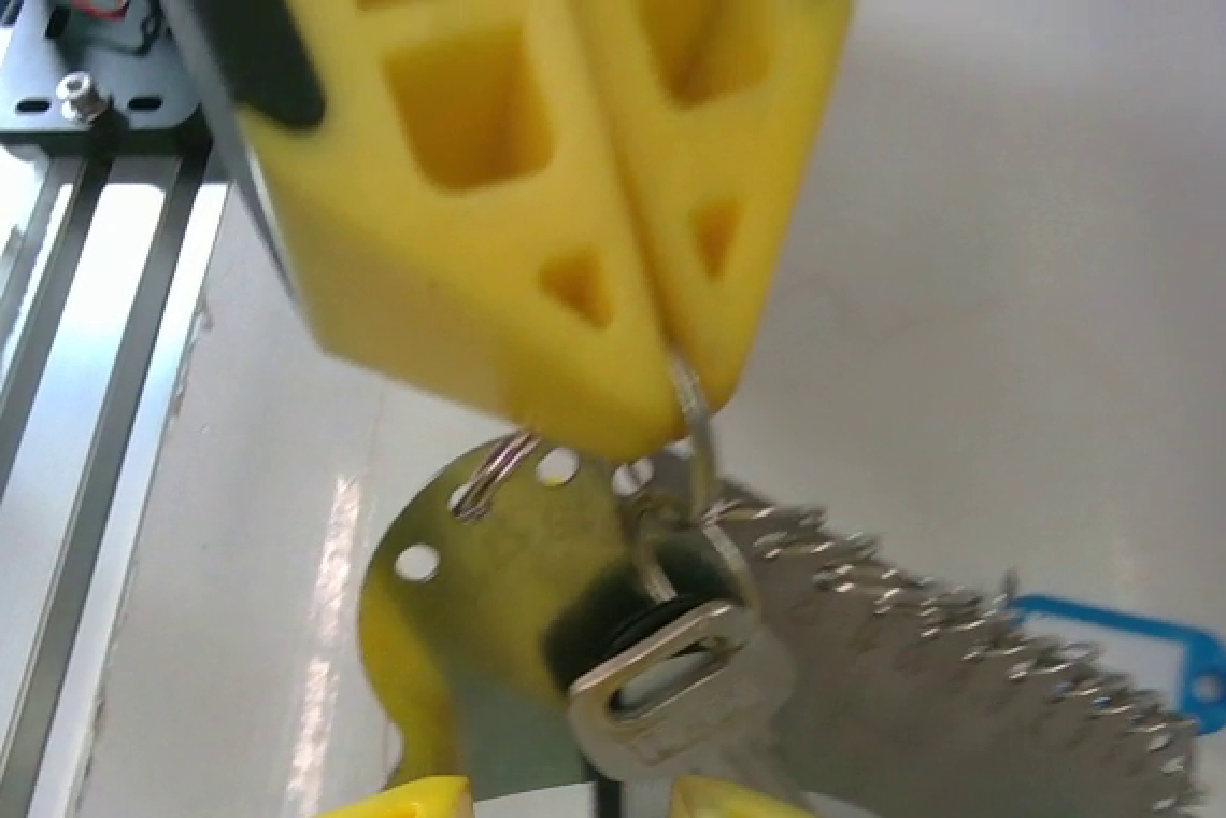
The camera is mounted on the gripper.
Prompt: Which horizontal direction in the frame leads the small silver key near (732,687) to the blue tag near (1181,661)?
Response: right

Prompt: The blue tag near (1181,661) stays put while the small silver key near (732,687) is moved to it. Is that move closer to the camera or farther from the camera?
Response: farther

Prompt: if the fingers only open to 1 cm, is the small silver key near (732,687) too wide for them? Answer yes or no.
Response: yes

